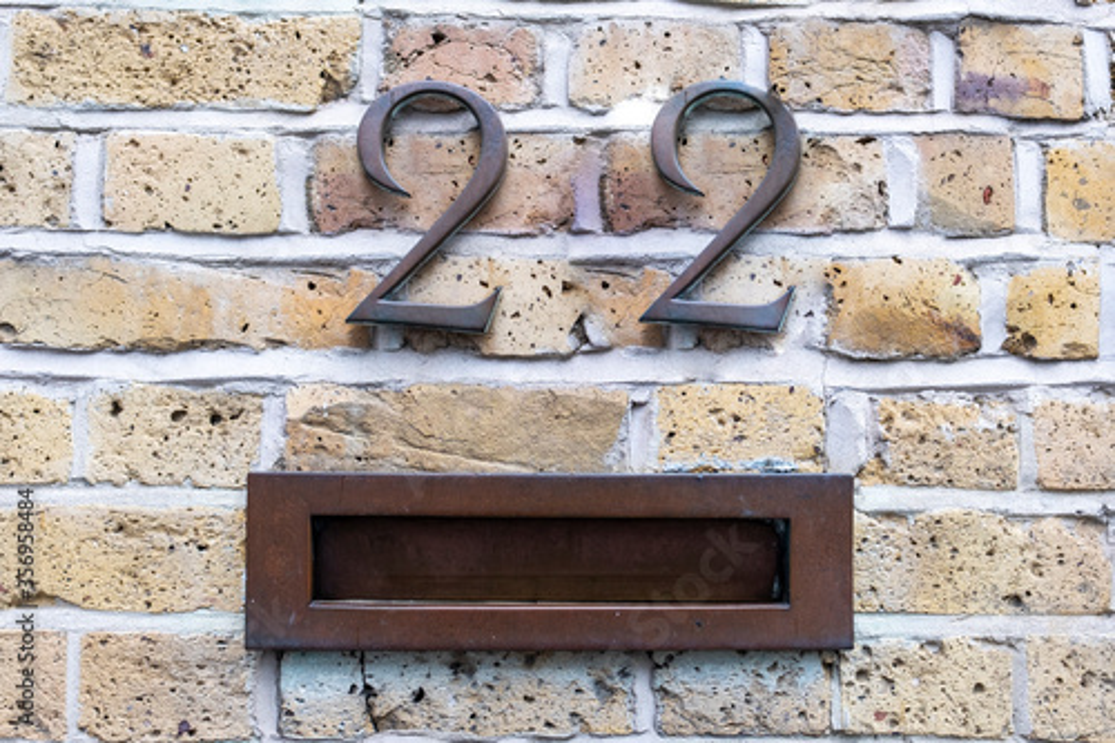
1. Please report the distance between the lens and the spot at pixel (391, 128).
The camera is 89.1 centimetres from the spot at pixel (391, 128).
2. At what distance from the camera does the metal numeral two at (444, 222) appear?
Maybe 87.2 centimetres.
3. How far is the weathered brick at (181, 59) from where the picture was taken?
Maybe 89.0 centimetres.
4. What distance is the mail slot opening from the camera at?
Its depth is about 86.6 centimetres.
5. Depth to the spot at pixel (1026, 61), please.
89.8 centimetres from the camera.
